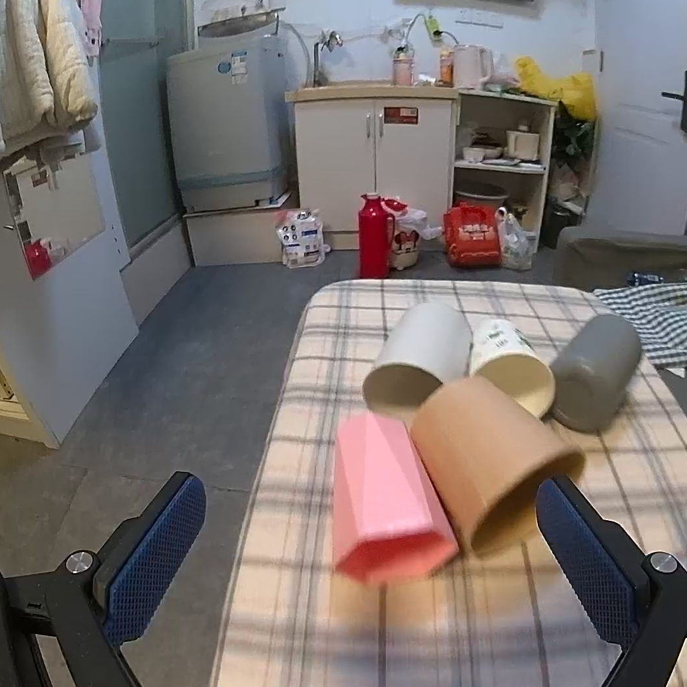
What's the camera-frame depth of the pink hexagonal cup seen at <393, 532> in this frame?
18.6 centimetres.
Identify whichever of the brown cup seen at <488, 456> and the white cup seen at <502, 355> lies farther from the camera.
The white cup.
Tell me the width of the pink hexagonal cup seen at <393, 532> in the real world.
5.9 centimetres.
